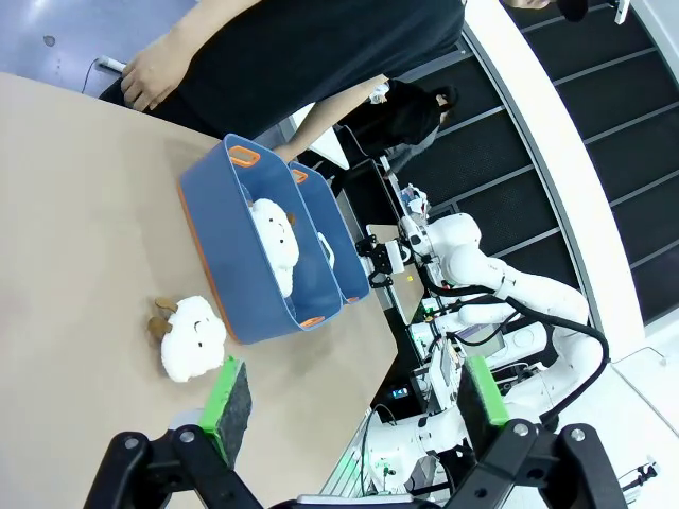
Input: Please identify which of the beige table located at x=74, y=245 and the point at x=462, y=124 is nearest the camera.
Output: The beige table located at x=74, y=245 is closer to the camera.
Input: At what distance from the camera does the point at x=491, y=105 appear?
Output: About 3.93 metres from the camera.
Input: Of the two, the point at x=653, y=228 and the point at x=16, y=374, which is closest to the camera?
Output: The point at x=16, y=374.
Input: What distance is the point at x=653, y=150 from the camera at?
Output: 3.36 metres from the camera.
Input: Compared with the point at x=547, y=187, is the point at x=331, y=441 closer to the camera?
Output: yes
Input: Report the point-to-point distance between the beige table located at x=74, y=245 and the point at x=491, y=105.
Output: About 4.50 metres apart.
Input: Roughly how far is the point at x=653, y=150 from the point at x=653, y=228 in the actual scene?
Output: About 0.95 metres.
